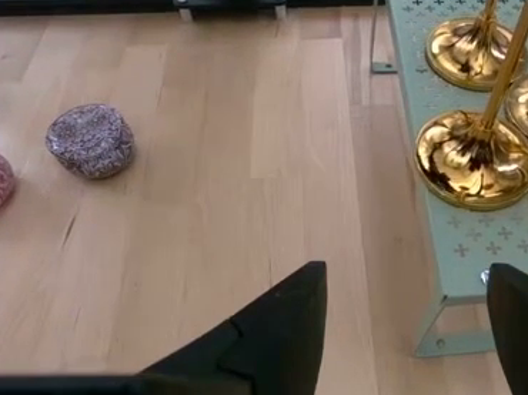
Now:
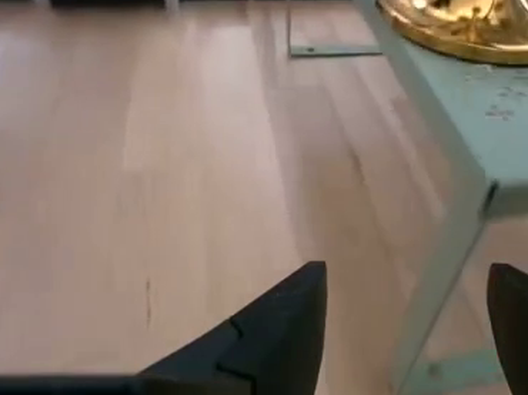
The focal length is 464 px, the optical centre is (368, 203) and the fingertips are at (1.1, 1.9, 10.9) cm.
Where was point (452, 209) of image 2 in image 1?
[430, 295]
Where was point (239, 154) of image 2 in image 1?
[328, 168]
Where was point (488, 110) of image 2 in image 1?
[456, 247]
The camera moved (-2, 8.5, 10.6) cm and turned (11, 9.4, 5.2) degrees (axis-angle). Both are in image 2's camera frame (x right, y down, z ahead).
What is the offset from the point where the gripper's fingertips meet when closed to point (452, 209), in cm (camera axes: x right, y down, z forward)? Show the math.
Match in image 1: (430, 295)
Lens distortion: small
Corrected for the turn = (430, 295) rotated by (-11, -9.4, -5.2) degrees = (367, 388)
Parallax in y = 388 - 209 = 179 px
Pixels from centre = 388 - 203 = 185 px
Depth = (focal length * move down - pixels from centre * move ahead) / parallax = (464 * 8.5 - 185 * 10.6) / 179 = (3944 - 1961) / 179 = 1983 / 179 = 11.1 cm
Right of the camera = (x - centre x) * depth / focal length = (452 - 368) * 11.1 / 464 = 2.0 cm
Down from the camera = (y - centre y) * depth / focal length = (209 - 203) * 11.1 / 464 = 0.1 cm
Offset = (right, down, depth) - fingertips = (2.0, 0.1, 11.1) - (1.1, 1.9, 10.9) = (0.9, -1.8, 0.2) cm
Would closing now pinch that exact spot? maybe
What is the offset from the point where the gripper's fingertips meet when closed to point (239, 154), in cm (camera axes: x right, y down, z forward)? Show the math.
Match in image 1: (328, 168)
Lens distortion: small
Corrected for the turn = (328, 168) rotated by (-11, -9.4, -5.2) degrees = (250, 265)
Parallax in y = 265 - 154 = 111 px
Pixels from centre = 265 - 203 = 62 px
Depth = (focal length * move down - pixels from centre * move ahead) / parallax = (464 * 8.5 - 62 * 10.6) / 111 = (3944 - 657.2) / 111 = 3286.8 / 111 = 29.6 cm
Right of the camera = (x - centre x) * depth / focal length = (239 - 368) * 29.6 / 464 = -8.2 cm
Down from the camera = (y - centre y) * depth / focal length = (154 - 203) * 29.6 / 464 = -3.1 cm
Offset = (right, down, depth) - fingertips = (-8.2, -3.1, 29.6) - (1.1, 1.9, 10.9) = (-9.3, -5.0, 18.7) cm
Would closing now pinch that exact spot? no
